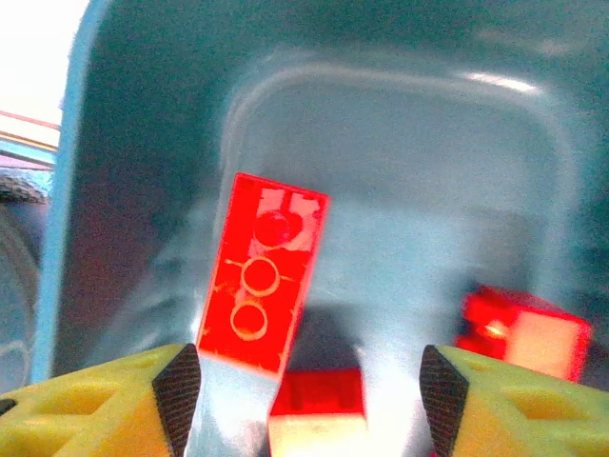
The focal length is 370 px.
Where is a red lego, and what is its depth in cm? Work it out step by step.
Pixel: (262, 271)
Endpoints: (238, 363), (283, 185)
Size in pixels = √((283 − 238)² + (363 − 185)²) = 184 px
True size ≈ 6.3 cm
Depth = focal length × true size ÷ size in pixels = 370 × 6.3 ÷ 184 = 12.7 cm
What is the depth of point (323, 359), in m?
0.145
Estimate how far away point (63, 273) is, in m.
0.088
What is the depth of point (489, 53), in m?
0.125
